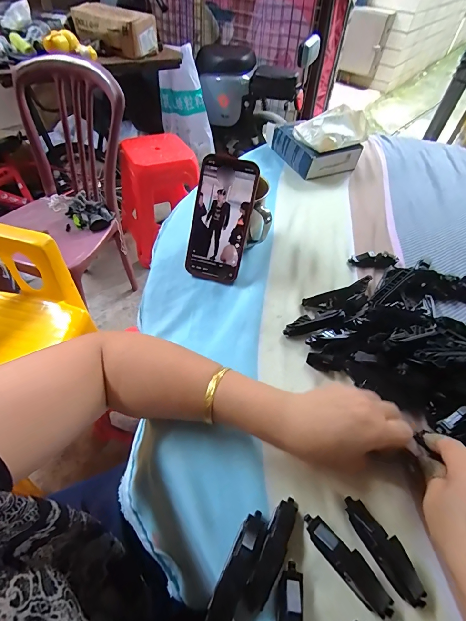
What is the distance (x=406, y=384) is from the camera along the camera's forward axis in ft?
1.135

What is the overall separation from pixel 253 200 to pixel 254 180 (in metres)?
0.024

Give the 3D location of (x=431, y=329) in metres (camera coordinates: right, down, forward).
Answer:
(0.233, 0.022, 0.372)

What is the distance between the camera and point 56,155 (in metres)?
1.905

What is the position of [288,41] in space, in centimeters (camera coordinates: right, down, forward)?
(39.7, -190.9, 225.7)

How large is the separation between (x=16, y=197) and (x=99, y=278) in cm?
55.9

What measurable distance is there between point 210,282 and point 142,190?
132.7 cm

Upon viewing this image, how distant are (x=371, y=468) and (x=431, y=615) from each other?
4.17 inches

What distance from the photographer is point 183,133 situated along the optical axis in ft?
6.912

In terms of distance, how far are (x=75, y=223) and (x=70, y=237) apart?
69 mm

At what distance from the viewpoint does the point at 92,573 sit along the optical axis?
0.323 meters

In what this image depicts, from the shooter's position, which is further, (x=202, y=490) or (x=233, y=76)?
(x=233, y=76)

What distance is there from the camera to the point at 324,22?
214.0cm

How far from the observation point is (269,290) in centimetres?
45.3

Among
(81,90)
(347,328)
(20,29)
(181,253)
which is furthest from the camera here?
(20,29)

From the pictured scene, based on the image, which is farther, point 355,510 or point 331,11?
point 331,11

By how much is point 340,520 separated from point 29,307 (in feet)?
3.243

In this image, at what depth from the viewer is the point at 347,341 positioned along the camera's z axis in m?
0.384

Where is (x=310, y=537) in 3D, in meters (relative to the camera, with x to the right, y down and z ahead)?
(0.067, 0.194, 0.272)

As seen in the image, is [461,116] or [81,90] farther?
[461,116]

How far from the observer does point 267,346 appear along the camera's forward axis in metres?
0.393

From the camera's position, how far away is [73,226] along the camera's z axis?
116.7 cm

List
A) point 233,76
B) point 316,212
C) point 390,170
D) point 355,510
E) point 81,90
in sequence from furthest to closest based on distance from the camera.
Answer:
point 233,76 → point 81,90 → point 390,170 → point 316,212 → point 355,510
